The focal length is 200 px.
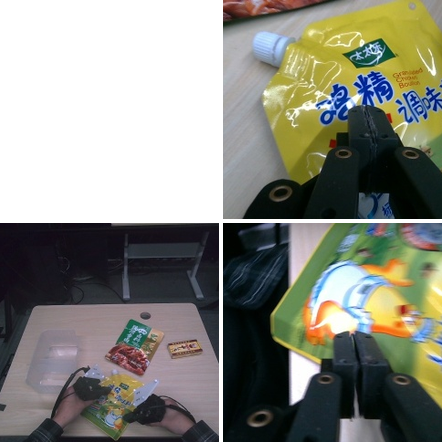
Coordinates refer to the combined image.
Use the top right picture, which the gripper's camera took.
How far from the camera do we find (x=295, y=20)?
0.161 meters

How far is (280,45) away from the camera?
4.94 inches

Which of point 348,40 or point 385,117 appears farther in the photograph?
point 348,40

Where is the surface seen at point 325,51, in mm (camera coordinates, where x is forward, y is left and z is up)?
(112, 4, 33)

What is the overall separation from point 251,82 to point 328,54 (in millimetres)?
59

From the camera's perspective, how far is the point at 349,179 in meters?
0.057

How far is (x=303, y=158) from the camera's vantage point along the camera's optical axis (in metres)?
0.092

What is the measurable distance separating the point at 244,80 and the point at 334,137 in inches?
3.15

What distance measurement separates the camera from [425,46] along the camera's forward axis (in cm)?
13.7

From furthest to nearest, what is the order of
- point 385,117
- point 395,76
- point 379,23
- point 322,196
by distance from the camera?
point 379,23 → point 395,76 → point 385,117 → point 322,196

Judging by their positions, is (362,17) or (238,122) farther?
(362,17)

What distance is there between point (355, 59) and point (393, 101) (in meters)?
0.039

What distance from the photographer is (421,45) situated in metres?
0.138

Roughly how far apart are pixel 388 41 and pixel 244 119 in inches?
4.24

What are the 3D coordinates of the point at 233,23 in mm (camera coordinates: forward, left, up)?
(154, 74, 65)

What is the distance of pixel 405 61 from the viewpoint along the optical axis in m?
0.130

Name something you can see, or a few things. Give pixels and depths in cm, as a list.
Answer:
- white cap (269, 45): 12.8 cm

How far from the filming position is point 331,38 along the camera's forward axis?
0.124 metres
